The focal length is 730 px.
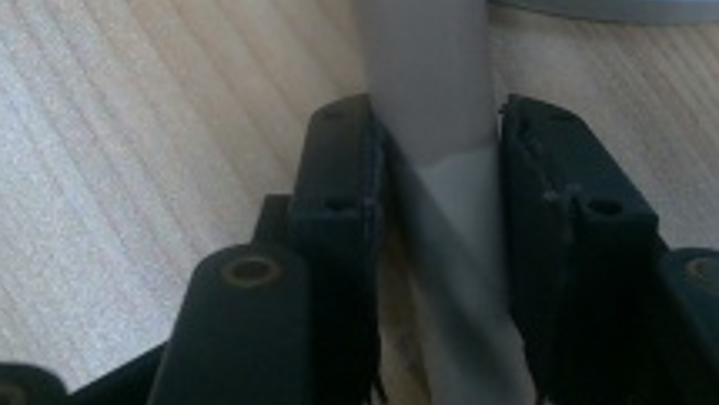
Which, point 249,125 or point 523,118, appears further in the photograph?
point 249,125

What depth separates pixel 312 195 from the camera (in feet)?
0.250

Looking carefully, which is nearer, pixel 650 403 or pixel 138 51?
pixel 650 403

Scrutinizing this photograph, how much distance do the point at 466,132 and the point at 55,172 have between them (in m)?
0.065

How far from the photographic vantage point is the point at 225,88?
113 millimetres

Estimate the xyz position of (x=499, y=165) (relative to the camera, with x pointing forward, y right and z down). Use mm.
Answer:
(89, 17, -5)

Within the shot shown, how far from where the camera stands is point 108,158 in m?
0.112

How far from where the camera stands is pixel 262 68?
0.371 ft

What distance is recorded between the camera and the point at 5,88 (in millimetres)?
111

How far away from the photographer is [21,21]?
4.38 inches

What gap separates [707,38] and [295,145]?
0.229 feet

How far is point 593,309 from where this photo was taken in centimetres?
7.5

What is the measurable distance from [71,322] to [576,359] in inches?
2.92

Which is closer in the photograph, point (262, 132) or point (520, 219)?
point (520, 219)

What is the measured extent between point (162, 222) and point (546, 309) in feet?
0.200

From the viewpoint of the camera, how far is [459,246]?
88 mm

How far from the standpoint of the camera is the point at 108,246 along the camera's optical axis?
11.2cm

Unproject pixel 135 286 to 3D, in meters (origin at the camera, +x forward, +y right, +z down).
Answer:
(0.112, -0.034, 0.012)

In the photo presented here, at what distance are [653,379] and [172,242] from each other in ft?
0.231

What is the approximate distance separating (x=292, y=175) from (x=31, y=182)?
0.040 meters

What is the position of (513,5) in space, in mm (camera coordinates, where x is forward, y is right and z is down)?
(115, 25, -32)
